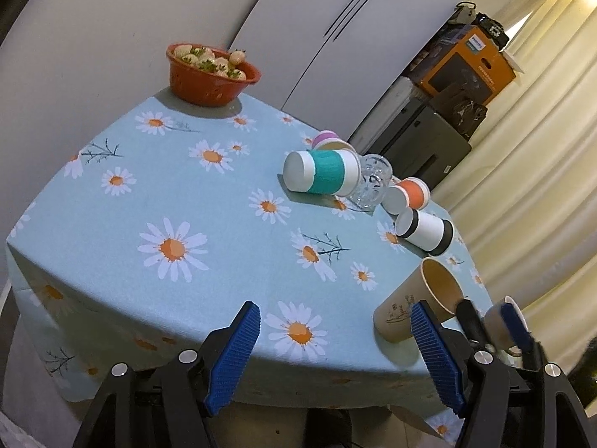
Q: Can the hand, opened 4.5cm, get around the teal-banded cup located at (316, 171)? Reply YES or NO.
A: NO
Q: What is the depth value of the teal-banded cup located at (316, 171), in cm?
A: 32.4cm
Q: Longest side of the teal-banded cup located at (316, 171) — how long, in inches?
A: 4.3in
